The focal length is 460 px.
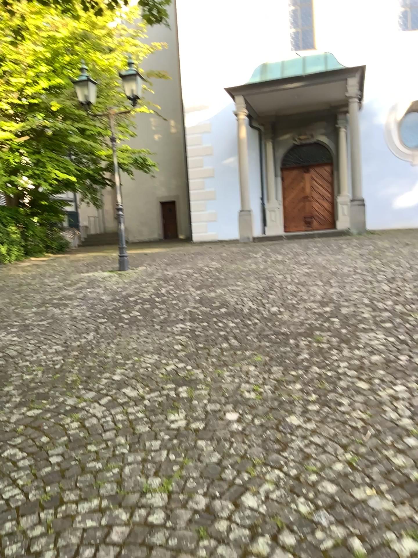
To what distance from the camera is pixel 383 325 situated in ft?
12.3

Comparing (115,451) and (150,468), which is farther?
(115,451)

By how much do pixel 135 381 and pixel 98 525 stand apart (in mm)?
1453

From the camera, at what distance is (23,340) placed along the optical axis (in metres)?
4.43

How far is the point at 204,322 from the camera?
4.43 metres

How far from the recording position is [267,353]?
11.3ft

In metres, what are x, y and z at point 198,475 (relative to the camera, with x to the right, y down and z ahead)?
(-0.04, 0.88, 2.02)

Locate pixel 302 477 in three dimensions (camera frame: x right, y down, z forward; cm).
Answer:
(39, 85, 192)

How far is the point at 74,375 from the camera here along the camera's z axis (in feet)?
11.3

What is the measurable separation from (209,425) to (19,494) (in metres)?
0.95

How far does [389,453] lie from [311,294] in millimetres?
2935

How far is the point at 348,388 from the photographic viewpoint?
2713 millimetres

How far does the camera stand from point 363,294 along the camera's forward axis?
464 cm

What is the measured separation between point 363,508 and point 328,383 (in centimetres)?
112

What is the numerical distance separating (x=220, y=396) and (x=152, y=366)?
826mm

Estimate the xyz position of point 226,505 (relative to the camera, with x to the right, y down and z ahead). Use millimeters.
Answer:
(71, 904, 1801)

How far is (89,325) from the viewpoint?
487 centimetres

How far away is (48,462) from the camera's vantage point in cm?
226

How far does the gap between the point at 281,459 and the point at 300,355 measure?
1.33m
